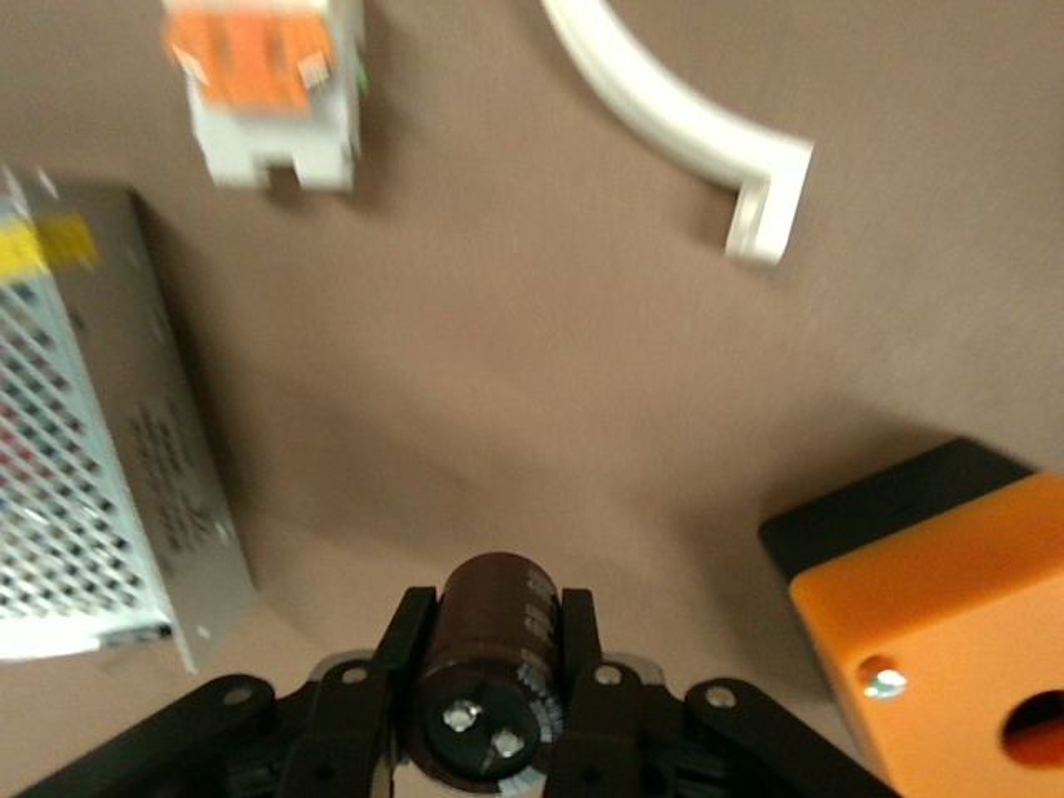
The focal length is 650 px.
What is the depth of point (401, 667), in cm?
12.5
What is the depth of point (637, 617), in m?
0.204
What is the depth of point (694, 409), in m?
0.185
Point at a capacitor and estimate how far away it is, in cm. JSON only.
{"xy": [491, 657], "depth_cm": 11.7}
